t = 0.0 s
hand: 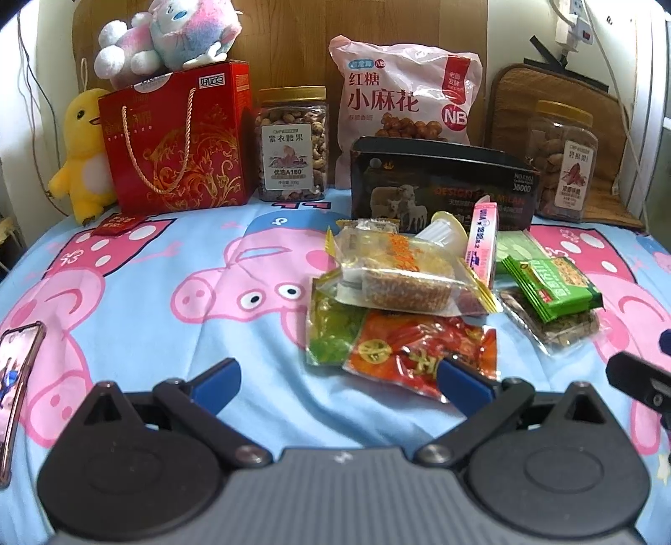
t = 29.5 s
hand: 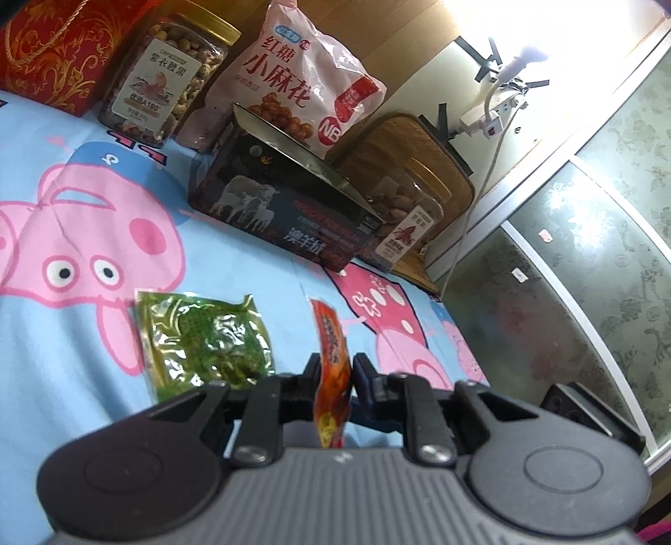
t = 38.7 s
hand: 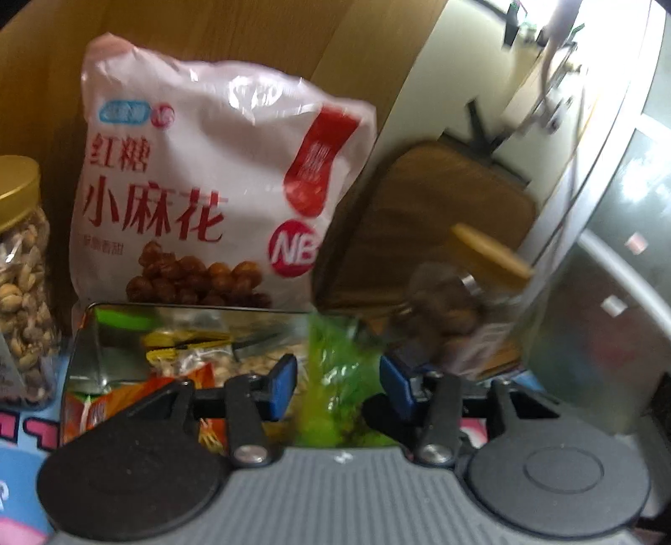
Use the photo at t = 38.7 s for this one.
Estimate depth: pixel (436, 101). 271mm from the camera.
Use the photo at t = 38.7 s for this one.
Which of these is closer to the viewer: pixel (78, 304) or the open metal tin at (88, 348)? That's the open metal tin at (88, 348).
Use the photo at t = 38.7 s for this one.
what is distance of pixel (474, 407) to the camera Roughly 95mm.
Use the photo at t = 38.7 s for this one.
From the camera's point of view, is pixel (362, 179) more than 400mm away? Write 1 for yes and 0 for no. 0
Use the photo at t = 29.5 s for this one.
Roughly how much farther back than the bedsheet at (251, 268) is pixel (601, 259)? 257mm more distance.
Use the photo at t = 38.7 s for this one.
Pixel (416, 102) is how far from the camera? It's roughly 264mm from the lens.
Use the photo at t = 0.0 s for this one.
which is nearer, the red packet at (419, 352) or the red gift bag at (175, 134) Pretty sure it's the red packet.
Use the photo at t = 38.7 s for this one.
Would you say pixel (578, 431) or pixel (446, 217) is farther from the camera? Probably pixel (446, 217).
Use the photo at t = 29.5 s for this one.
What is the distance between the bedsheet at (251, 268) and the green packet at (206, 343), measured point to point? Close to 113mm.
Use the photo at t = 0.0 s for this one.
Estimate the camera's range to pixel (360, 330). 186mm or so.
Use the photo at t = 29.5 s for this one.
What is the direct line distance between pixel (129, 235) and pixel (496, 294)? About 716mm, straight-line.
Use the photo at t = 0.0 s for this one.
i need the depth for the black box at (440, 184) Somewhere near 294mm.
